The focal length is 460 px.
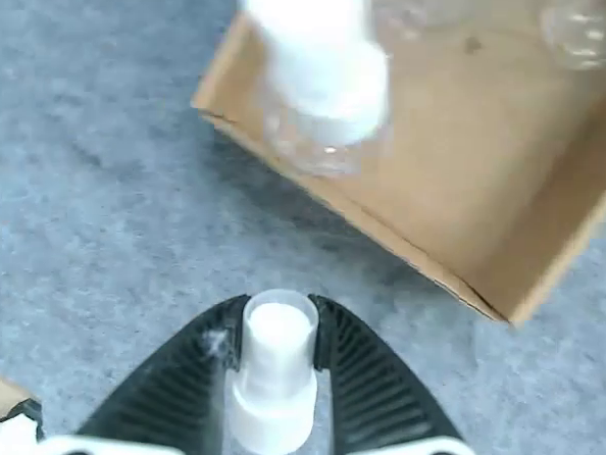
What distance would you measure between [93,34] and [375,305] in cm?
18.1

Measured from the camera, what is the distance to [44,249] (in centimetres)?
22.6

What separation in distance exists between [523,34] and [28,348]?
27.8cm

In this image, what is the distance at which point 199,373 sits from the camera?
0.097m

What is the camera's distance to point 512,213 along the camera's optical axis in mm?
212

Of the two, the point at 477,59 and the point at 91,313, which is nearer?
the point at 477,59

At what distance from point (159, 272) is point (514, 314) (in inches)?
6.33

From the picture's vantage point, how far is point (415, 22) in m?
0.200

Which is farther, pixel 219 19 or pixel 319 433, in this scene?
pixel 319 433

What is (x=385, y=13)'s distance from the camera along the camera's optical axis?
20.0cm

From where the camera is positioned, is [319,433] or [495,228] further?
[319,433]

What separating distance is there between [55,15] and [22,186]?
0.262 ft

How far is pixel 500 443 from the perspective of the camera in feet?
0.762

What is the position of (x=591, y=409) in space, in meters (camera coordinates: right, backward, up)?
(0.143, -0.227, -0.090)

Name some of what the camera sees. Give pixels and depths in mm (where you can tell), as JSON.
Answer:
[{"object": "box stand capped bottles", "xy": [321, 69]}, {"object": "cardboard box", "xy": [459, 203], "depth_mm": 212}]

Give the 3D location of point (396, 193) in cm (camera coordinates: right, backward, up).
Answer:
(4.3, -21.3, 1.6)

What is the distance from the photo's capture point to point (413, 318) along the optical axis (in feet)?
0.735

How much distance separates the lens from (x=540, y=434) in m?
0.230
